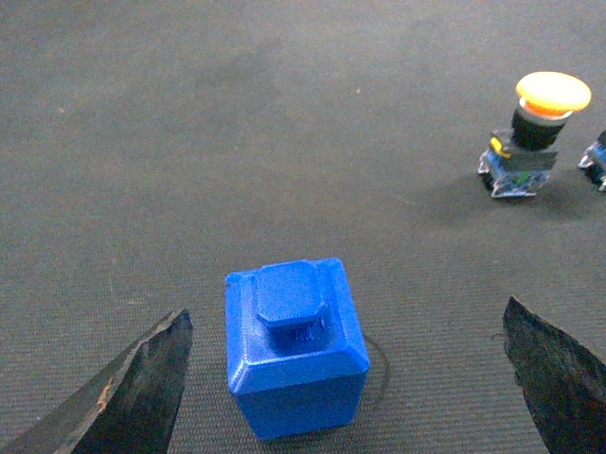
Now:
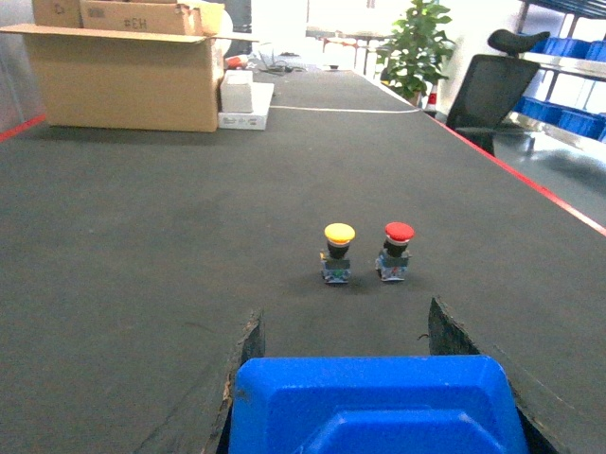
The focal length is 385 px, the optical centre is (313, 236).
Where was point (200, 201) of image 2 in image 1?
[235, 55]
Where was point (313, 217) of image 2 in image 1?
[428, 74]
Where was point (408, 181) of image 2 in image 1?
[562, 10]
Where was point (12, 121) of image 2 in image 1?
out of view
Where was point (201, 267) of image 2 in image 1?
[253, 169]
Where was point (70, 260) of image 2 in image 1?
[26, 163]
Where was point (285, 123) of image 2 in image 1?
out of view
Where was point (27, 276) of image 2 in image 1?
out of view
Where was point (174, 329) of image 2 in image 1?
[220, 307]
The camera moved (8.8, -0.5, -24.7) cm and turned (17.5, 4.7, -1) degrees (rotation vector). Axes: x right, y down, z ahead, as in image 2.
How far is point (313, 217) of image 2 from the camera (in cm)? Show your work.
In image 1: (428, 74)
Lens distortion: small
Without the rotation = (428, 74) rotated by (-17.5, -4.7, 1) degrees = (389, 204)
Disparity in x = 389 - 313 = 76 px
Pixels from centre = 389 - 313 = 76 px
Depth = (focal length · move right - pixels from centre · move ahead) / disparity = (385 · 8.8 - 76 · (-24.7)) / 76 = (3388 - (-1877.2)) / 76 = 5265.2 / 76 = 69.3 cm
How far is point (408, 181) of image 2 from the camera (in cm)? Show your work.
In image 1: (562, 10)
Lens distortion: small
Without the rotation = (562, 10) rotated by (-17.5, -4.7, 1) degrees = (497, 157)
Disparity in x = 497 - 408 = 89 px
Pixels from centre = 497 - 313 = 184 px
Depth = (focal length · move right - pixels from centre · move ahead) / disparity = (385 · 8.8 - 184 · (-24.7)) / 89 = (3388 - (-4544.8)) / 89 = 7932.8 / 89 = 89.1 cm
